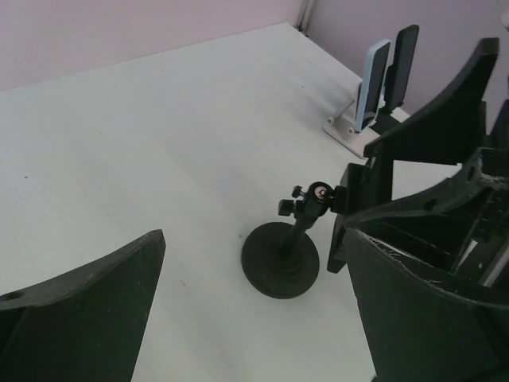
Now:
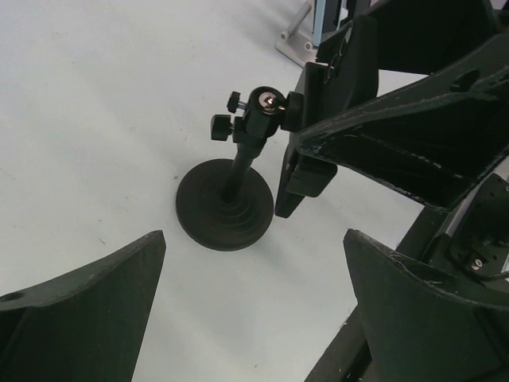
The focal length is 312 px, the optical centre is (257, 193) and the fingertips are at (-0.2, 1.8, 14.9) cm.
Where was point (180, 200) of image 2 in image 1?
[245, 254]
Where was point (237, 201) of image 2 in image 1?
[290, 259]
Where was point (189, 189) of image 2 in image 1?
[252, 246]
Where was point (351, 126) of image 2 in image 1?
[375, 218]
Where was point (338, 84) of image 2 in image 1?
[368, 188]
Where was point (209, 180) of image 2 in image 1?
[269, 240]
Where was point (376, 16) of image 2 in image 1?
[393, 143]
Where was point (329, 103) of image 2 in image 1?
[363, 197]
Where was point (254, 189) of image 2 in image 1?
[305, 251]
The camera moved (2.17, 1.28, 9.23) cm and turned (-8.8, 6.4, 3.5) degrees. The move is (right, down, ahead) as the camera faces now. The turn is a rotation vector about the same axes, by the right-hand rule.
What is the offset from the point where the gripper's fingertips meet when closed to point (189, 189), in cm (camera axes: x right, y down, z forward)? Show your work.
Match in image 1: (252, 246)
Lens distortion: small
With the camera's turn undone = (252, 246) rotated by (8.8, -6.4, -3.5) degrees = (219, 199)
Parallax in x = 219 - 189 = 30 px
Pixels from centre = 219 - 257 = -38 px
Depth = (focal length * move right - pixels from centre * move ahead) / parallax = (312 * 2.17 - (-38) * 9.23) / 30 = (677.04 - (-350.74)) / 30 = 1027.78 / 30 = 34.3 cm
Right of the camera = (x - centre x) * depth / focal length = (189 - 257) * 34.3 / 312 = -7.5 cm
Down from the camera = (y - centre y) * depth / focal length = (189 - 193) * 34.3 / 312 = -0.4 cm
Offset = (right, down, depth) - fingertips = (-7.5, -0.4, 34.3) - (-0.2, 1.8, 14.9) = (-7.3, -2.2, 19.4) cm
Between the fingers? no
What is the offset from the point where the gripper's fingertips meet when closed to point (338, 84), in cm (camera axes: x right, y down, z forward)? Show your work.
Match in image 1: (368, 188)
Lens distortion: small
With the camera's turn undone = (368, 188) rotated by (8.8, -6.4, -3.5) degrees = (330, 135)
Parallax in y = 135 - 84 = 51 px
Pixels from centre = 135 - 193 = -58 px
Depth = (focal length * move down - pixels from centre * move ahead) / parallax = (312 * 1.28 - (-58) * 9.23) / 51 = (399.36 - (-535.34)) / 51 = 934.7 / 51 = 18.3 cm
Right of the camera = (x - centre x) * depth / focal length = (338 - 257) * 18.3 / 312 = 4.8 cm
Down from the camera = (y - centre y) * depth / focal length = (84 - 193) * 18.3 / 312 = -6.4 cm
Offset = (right, down, depth) - fingertips = (4.8, -6.4, 18.3) - (-0.2, 1.8, 14.9) = (5.0, -8.2, 3.4) cm
Between the fingers? no
